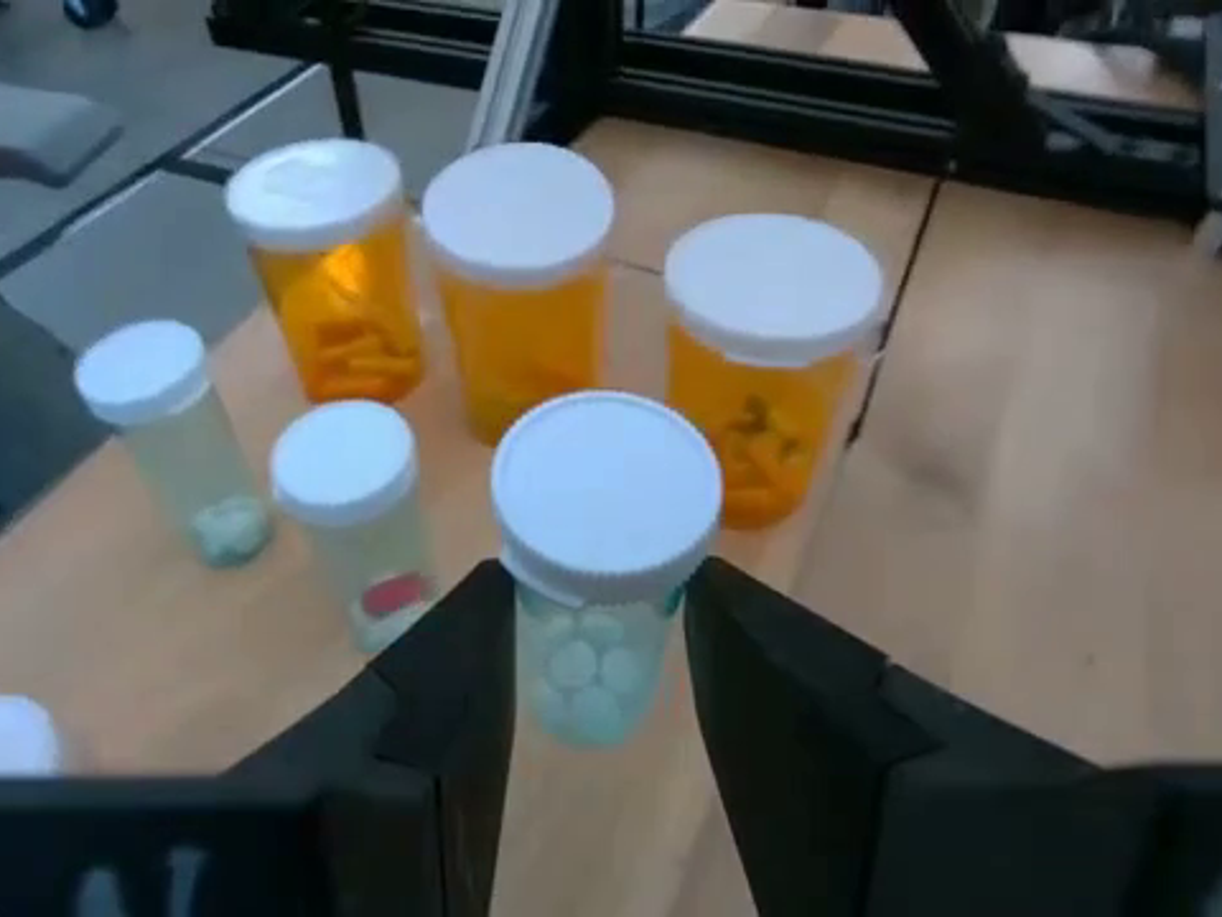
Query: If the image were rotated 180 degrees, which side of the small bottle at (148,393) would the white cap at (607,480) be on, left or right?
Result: left
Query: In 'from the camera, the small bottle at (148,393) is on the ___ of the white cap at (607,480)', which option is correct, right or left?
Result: left
